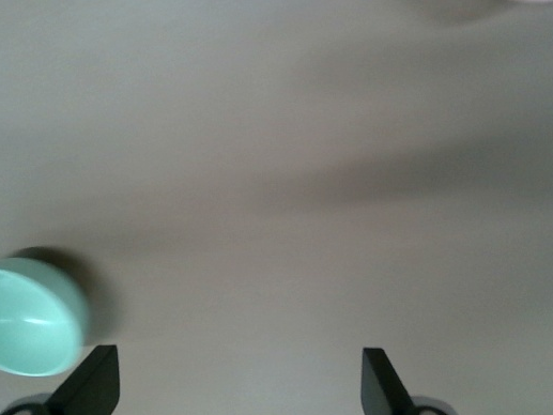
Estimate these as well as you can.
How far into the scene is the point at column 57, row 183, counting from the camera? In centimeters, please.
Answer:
The estimated depth of the point at column 57, row 183 from the camera is 37.9 cm.
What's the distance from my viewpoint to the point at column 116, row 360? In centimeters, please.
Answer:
The point at column 116, row 360 has a depth from the camera of 14.7 cm.
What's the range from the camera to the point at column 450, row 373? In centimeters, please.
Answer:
The z-distance from the camera to the point at column 450, row 373 is 43.6 cm.
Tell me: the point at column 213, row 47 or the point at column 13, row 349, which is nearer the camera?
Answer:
For the point at column 213, row 47 versus the point at column 13, row 349, closer to the camera is the point at column 213, row 47.
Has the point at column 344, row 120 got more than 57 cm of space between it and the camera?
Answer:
No
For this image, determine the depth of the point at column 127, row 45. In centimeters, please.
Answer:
The distance between the lens and the point at column 127, row 45 is 32.1 cm.
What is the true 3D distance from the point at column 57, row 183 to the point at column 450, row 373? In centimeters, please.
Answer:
The point at column 450, row 373 lies at a distance from the point at column 57, row 183 of about 43.9 cm.
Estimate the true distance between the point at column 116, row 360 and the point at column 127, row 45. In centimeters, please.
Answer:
The distance from the point at column 116, row 360 to the point at column 127, row 45 is 25.9 cm.
